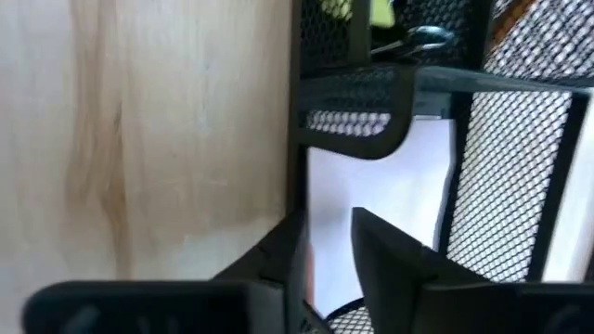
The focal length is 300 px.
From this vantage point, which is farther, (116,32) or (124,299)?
(116,32)

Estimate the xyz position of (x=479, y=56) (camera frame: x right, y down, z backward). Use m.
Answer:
(0.071, -0.044, -0.115)

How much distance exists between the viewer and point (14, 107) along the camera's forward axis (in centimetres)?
6.9

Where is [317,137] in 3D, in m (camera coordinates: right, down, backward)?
(0.006, -0.009, -0.090)

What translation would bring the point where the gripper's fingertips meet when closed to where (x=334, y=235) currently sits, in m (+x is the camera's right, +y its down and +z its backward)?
(0.004, 0.009, -0.014)

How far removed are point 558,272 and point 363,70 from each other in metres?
0.422

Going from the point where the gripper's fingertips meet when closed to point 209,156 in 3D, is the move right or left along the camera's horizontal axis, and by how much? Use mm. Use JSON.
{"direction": "left", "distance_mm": 40}

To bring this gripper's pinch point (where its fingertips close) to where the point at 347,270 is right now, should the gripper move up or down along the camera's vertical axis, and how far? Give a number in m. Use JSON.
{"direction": "down", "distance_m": 0.027}

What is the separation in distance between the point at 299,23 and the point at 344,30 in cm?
2.2

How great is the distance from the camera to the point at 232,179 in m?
0.103

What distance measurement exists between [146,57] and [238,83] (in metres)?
0.027

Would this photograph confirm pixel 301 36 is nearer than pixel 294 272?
No

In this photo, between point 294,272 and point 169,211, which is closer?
point 294,272

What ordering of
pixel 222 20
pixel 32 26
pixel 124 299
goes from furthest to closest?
pixel 222 20
pixel 32 26
pixel 124 299

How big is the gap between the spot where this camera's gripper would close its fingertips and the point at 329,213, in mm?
10

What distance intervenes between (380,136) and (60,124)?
0.080 metres

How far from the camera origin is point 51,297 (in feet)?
0.111

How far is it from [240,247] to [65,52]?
0.079m

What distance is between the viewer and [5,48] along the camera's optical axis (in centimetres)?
6.6

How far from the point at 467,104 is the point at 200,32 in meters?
0.119

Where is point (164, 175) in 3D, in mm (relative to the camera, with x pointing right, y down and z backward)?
(-41, 2, -91)

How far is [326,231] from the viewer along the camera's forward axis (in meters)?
0.120

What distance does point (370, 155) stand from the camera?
0.244 ft

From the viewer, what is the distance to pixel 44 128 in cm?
7.3

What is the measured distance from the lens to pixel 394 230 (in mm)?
83

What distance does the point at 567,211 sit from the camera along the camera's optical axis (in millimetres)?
313

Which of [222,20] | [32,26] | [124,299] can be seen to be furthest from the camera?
[222,20]
